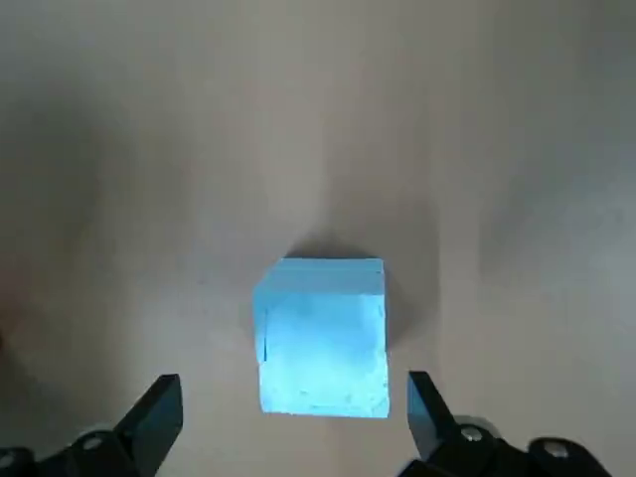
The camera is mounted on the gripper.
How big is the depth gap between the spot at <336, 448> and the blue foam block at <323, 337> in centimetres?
8.3
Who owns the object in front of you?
I can't tell from the photo.
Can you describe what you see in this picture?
A light blue block sits on a plain, pale brownish-grey surface, with two black gripper fingers reaching in from the bottom corners.
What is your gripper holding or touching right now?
Nothing; its fingers are open.
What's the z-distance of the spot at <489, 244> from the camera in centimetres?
20.4
